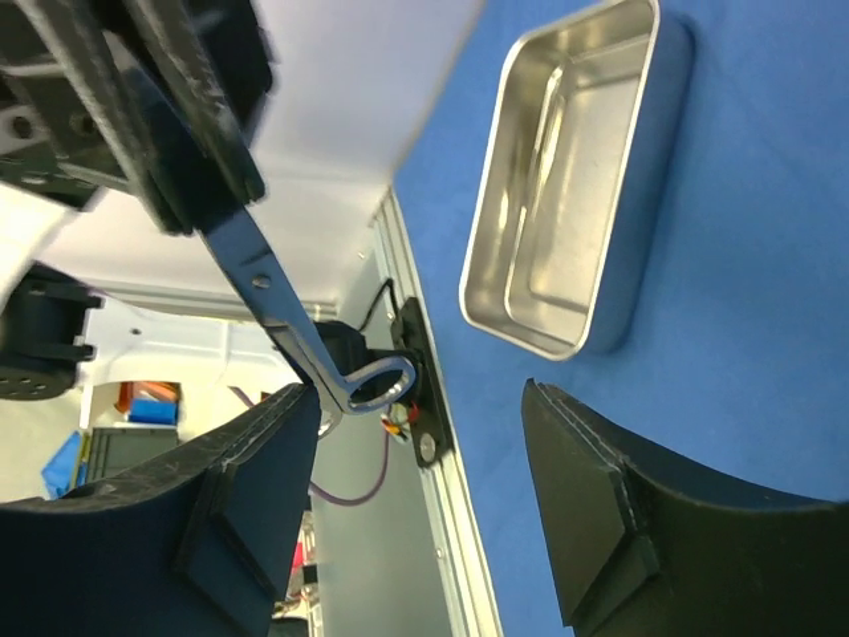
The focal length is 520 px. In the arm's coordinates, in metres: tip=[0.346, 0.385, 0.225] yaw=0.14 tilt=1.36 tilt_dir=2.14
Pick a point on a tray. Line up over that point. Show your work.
Tray: at (593, 82)
Where the gripper would land: (807, 404)
Gap right in the picture: about -0.109 m
Gap up in the picture: about 0.248 m
Picture right, in the arm's axes = (cos(yaw), sin(yaw)) = (cos(0.14), sin(0.14)) = (0.990, 0.140)
Picture up, in the arm's axes = (-sin(yaw), cos(yaw)) = (-0.140, 0.990)
Move = gap right * picture right + gap up * picture up = -0.109 * (0.990, 0.140) + 0.248 * (-0.140, 0.990) = (-0.143, 0.230) m
New position = tip + move = (0.346, 0.385) + (-0.143, 0.230) = (0.203, 0.615) m
Distance to move = sqrt((-0.143)^2 + 0.230^2) = 0.271 m
Lined up already (within 0.02 m)? 0.271 >= 0.02, so no
